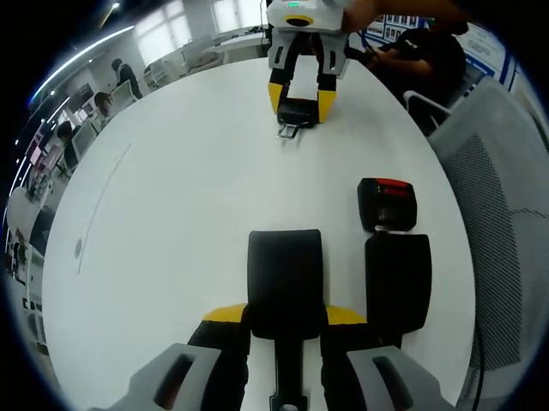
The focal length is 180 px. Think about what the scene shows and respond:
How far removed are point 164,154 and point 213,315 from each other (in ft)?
0.796

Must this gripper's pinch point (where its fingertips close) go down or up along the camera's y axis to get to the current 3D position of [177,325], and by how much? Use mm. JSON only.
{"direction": "down", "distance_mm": 37}

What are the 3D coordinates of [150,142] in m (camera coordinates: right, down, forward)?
(-0.237, -0.135, 0.244)

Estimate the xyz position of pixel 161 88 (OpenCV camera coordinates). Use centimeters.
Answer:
(-46.4, -49.8, 45.0)

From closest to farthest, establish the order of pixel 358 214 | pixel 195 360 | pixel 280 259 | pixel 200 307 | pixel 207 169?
1. pixel 195 360
2. pixel 280 259
3. pixel 200 307
4. pixel 358 214
5. pixel 207 169

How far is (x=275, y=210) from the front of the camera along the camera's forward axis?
0.531ft

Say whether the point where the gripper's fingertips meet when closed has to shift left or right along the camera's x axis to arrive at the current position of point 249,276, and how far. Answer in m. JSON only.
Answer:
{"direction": "left", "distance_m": 0.023}

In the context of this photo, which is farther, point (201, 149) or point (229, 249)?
point (201, 149)

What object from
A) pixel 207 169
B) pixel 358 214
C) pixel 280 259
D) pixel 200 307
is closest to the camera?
pixel 280 259

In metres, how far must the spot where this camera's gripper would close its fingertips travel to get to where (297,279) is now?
0.028

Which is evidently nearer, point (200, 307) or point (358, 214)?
point (200, 307)

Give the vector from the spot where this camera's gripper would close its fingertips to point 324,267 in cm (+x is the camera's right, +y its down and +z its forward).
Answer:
(3.0, -1.9, 2.1)

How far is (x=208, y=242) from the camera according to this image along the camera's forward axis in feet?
0.500

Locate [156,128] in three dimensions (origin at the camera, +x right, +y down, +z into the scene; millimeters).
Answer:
(-249, -176, 266)

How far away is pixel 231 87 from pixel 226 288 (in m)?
0.378

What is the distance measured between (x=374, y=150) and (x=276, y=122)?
13.1cm

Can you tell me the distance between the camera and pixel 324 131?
0.206 m

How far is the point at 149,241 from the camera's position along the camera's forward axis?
157 mm

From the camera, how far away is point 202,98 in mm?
295

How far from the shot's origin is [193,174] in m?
0.191

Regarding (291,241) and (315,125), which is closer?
(291,241)

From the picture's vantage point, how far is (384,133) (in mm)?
203

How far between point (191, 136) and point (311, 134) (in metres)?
0.174

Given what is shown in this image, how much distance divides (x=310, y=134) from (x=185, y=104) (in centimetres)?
29.2

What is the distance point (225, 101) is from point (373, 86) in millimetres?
313

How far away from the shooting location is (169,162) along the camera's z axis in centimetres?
20.8

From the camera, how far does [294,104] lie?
204 mm
